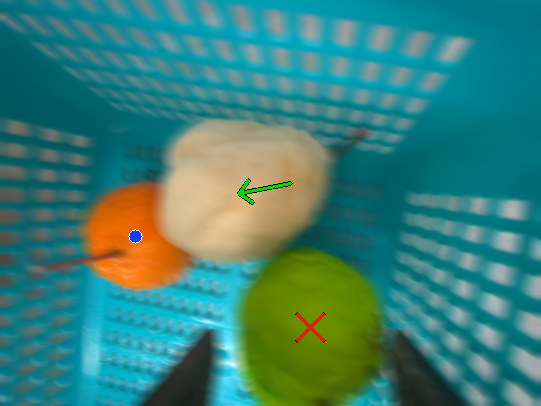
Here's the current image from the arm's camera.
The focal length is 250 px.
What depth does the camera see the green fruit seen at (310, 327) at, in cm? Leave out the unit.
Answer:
8.9
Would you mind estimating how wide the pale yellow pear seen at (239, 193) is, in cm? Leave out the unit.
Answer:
7.0
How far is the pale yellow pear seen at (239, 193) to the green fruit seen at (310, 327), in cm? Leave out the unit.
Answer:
5.4
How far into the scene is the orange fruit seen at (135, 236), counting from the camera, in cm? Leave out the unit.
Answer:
12.2
